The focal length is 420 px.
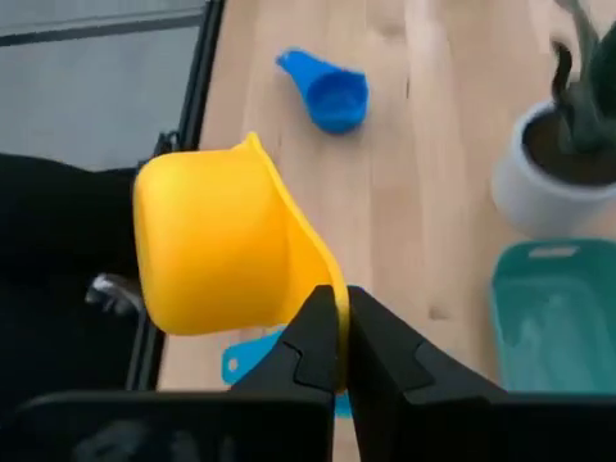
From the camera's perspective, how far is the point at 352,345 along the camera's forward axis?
3.54 inches

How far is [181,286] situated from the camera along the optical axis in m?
0.142

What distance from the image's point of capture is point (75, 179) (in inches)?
24.38

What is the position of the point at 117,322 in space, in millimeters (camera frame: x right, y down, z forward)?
(-271, 131, 586)

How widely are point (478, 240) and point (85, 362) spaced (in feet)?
1.726

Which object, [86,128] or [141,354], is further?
[86,128]

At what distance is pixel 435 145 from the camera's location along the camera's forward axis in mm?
423

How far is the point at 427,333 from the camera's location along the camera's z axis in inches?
13.86

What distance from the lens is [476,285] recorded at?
362mm

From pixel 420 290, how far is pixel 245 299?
0.820ft

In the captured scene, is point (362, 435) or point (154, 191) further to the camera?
point (154, 191)

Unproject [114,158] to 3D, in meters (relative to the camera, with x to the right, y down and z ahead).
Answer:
(-0.705, -0.265, 1.500)

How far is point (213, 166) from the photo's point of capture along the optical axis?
0.154 m

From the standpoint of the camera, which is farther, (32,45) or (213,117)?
(32,45)

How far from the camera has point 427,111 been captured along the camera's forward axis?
1.444ft

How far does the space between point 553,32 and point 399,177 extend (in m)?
0.249

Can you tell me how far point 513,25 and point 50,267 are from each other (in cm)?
69.6

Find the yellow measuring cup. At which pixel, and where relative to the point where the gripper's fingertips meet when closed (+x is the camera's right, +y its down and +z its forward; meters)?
[213,244], offset (-0.040, -0.013, 0.030)
